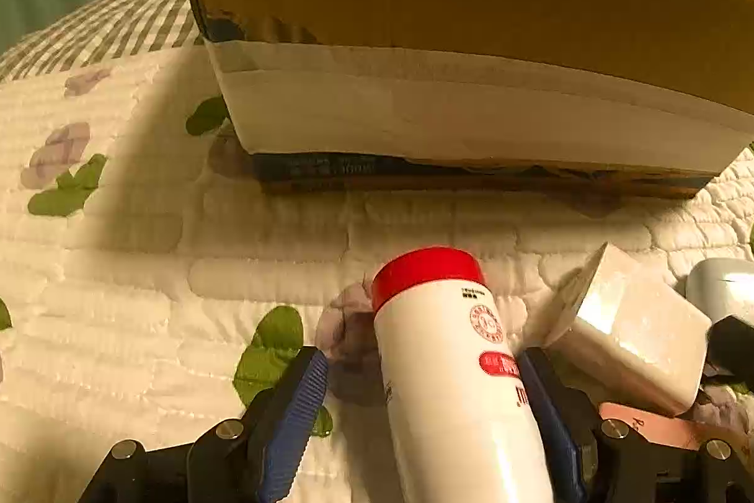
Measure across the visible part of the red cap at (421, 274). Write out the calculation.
Real size: about 2.9 cm
Opposite edges: (372, 287), (476, 261)
Size in pixels = sqrt((476 - 372)^2 + (287 - 261)^2) = 107 px
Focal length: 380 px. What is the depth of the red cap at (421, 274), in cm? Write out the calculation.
Depth = focal length * real size / size in pixels = 380 * 2.9 / 107 = 10.3 cm
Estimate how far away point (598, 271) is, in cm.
10.8
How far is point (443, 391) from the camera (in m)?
0.081
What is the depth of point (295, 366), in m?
0.094
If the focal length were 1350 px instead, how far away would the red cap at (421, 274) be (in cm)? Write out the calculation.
Depth = focal length * real size / size in pixels = 1350 * 2.9 / 107 = 36.6 cm
